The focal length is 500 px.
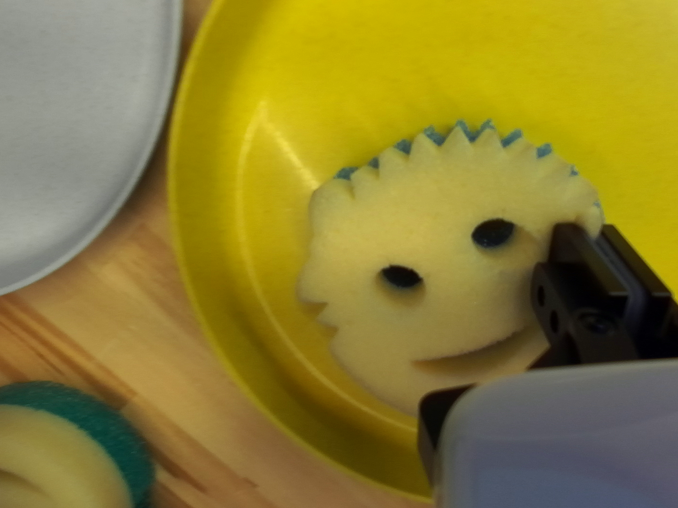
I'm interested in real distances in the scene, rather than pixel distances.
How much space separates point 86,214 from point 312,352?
0.357ft

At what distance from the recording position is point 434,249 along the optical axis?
156 millimetres

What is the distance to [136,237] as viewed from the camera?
0.732 feet

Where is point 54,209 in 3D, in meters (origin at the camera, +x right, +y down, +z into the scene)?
(-0.118, -0.019, 0.221)

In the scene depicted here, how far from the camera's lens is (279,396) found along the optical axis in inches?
8.38

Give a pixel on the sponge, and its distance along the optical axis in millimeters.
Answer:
(439, 315), 165 millimeters

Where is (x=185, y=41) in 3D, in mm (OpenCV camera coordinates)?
(-56, -78, 192)

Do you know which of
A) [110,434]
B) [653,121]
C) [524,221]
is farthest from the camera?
[110,434]

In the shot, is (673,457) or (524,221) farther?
(524,221)

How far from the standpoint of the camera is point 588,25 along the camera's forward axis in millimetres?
166

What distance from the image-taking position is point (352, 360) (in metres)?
0.18

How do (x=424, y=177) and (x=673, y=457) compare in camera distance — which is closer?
(x=673, y=457)

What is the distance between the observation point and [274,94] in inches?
7.51

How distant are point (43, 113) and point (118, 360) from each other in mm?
112

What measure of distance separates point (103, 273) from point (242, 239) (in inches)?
2.72

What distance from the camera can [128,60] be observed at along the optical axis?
0.642 feet

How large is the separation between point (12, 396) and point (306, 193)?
169 millimetres

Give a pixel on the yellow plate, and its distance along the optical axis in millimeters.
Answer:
(505, 56), 174 millimeters

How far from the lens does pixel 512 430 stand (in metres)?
0.07
